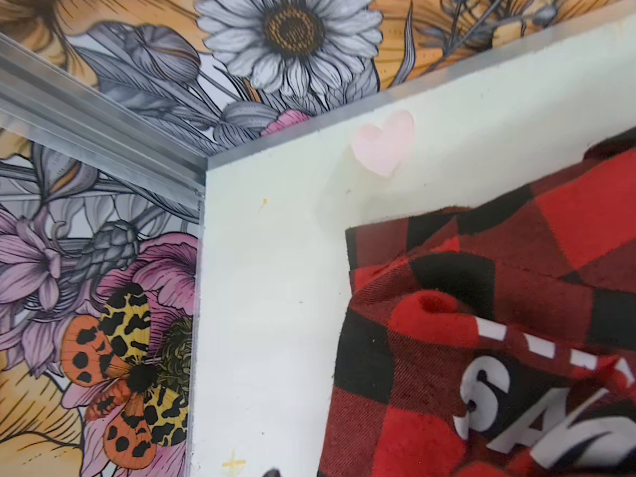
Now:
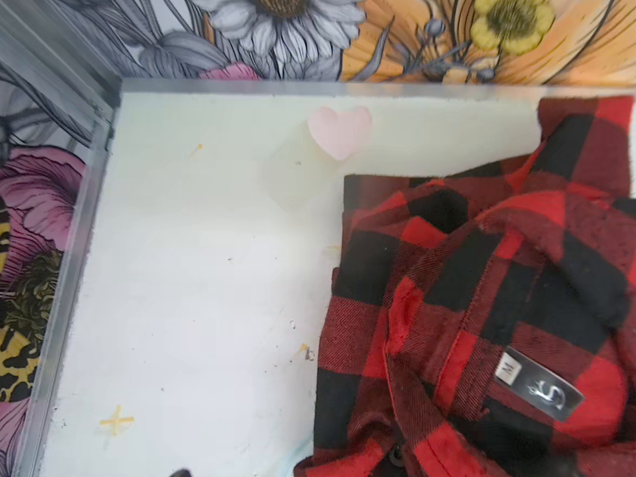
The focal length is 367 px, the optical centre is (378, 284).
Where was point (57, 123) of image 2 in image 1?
[170, 212]
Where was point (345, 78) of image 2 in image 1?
[386, 85]
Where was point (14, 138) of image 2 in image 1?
[140, 235]
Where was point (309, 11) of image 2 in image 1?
[327, 36]
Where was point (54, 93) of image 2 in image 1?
[164, 190]
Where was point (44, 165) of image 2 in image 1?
[165, 249]
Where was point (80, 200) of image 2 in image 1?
[197, 269]
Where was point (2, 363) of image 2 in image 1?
[161, 415]
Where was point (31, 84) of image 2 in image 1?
[146, 189]
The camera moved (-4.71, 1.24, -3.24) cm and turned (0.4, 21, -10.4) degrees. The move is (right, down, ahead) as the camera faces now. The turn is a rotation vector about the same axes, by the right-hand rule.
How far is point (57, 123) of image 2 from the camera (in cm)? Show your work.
Same point in image 1: (170, 212)
Lens distortion: small, but non-square pixels can throw off triangulation
Estimated depth ≈ 32.0 cm
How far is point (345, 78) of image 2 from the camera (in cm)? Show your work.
Same point in image 1: (386, 85)
Lens distortion: small, but non-square pixels can throw off triangulation
Estimated depth ≈ 33.0 cm
